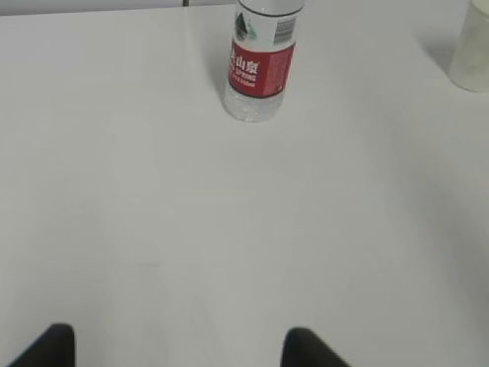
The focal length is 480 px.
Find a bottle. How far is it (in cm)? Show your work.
Location: (262, 49)
Opposite edges: (229, 55), (290, 63)
Size in pixels = sqrt((290 - 229)^2 + (63 - 55)^2) = 62 px
Actual size: about 4.9 cm
Depth = focal length * actual size / size in pixels = 480 * 4.9 / 62 = 37.9 cm
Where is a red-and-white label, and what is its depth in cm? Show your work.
Location: (257, 74)
Opposite edges: (229, 68), (288, 71)
Size in pixels = sqrt((288 - 229)^2 + (71 - 68)^2) = 59 px
Actual size: about 4.9 cm
Depth = focal length * actual size / size in pixels = 480 * 4.9 / 59 = 39.9 cm
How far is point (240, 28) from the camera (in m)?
0.37
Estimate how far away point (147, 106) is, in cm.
45.9
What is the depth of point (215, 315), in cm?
31.7
